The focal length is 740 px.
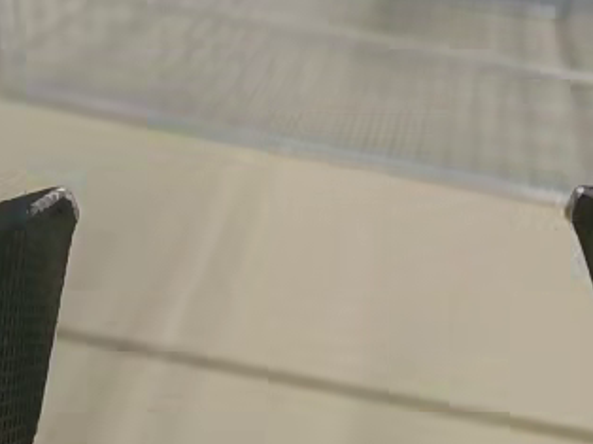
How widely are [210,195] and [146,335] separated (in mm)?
83

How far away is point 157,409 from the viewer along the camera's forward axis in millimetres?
222

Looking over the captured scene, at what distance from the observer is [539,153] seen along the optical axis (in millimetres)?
358

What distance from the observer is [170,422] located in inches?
8.60

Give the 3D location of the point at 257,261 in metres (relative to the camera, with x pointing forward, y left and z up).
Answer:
(0.280, 0.015, -0.014)

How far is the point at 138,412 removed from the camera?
220mm

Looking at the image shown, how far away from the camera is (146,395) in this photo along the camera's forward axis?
0.738 feet

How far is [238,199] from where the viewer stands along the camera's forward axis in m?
0.31

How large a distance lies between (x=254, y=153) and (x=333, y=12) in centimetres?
19.6

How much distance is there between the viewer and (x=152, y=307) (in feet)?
0.83

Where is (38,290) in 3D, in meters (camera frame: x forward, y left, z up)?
(0.086, 0.030, -0.008)

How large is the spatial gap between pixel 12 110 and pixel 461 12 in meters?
0.32

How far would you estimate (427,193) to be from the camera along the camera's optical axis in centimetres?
32.7

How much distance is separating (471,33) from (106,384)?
358mm

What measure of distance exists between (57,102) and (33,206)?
11.08 inches

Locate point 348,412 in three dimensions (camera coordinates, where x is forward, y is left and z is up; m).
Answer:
(0.226, -0.015, -0.056)

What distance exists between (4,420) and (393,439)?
6.31 inches

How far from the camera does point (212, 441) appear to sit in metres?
0.21
